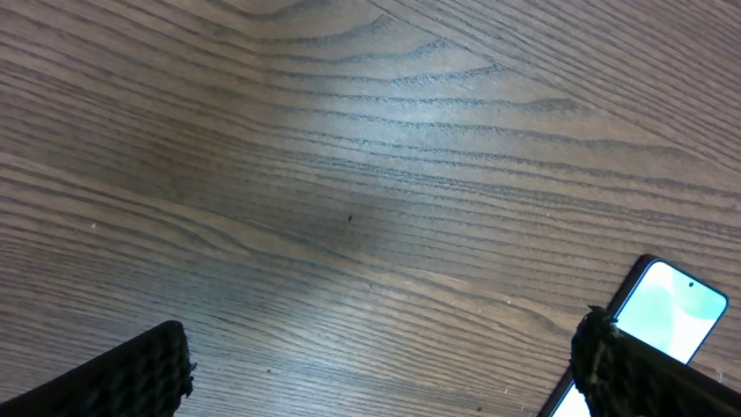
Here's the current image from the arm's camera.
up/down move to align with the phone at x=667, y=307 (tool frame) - 9.2 centimetres down
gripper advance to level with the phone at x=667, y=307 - 12.0 centimetres
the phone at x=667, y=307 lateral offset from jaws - 19.4 centimetres to the right
